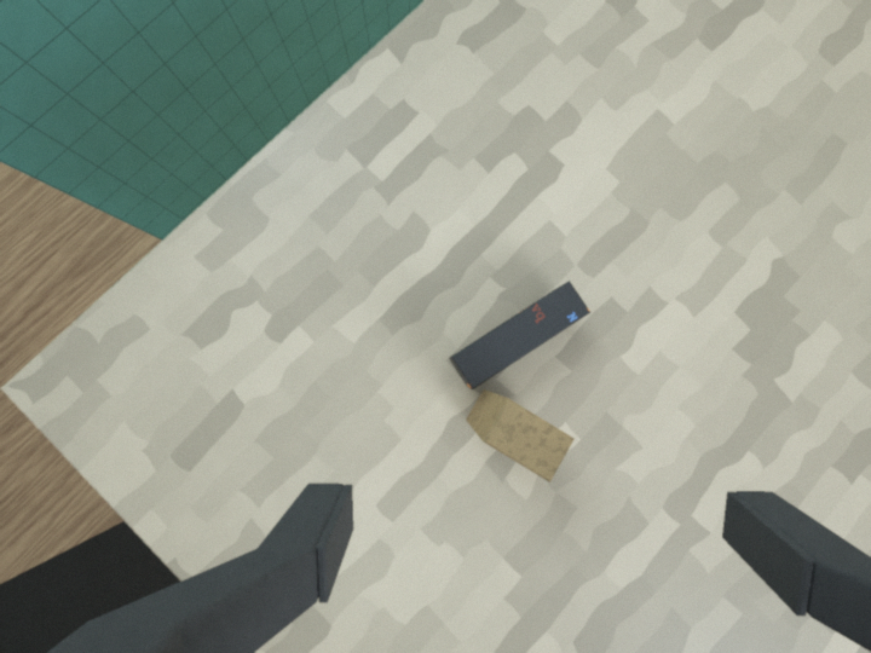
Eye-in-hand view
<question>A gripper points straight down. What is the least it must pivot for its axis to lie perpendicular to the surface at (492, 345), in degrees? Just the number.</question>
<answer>0</answer>
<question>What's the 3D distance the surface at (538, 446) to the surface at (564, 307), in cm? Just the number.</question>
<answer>7.5</answer>
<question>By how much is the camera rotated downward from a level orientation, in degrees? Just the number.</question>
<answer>85</answer>
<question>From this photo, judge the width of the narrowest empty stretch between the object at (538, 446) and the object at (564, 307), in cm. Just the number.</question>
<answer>0.5</answer>
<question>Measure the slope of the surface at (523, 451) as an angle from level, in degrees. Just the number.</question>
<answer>0</answer>
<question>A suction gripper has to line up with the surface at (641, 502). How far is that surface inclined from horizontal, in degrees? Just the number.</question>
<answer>0</answer>
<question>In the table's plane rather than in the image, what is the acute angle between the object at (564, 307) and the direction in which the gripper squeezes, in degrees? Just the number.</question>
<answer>33</answer>
